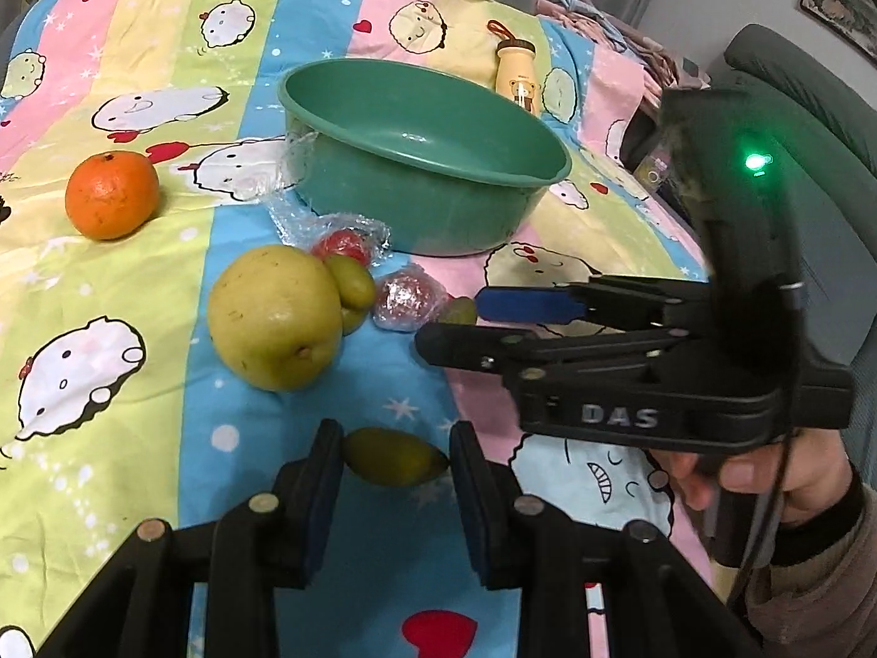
If you measured from the camera, would the orange or the small oval fruit be closer?
The small oval fruit
Say which is more distant from the camera: the large pear or the bottle.
The bottle
How wide is the large pear where the fingers would close on it?
5.2 centimeters
need distance the large pear seen at column 273, row 317 to the small oval fruit seen at column 394, row 456
6.1 centimeters
what is distance between the bottle seen at column 518, row 76 and the orange seen at column 112, row 195
54.8 centimeters
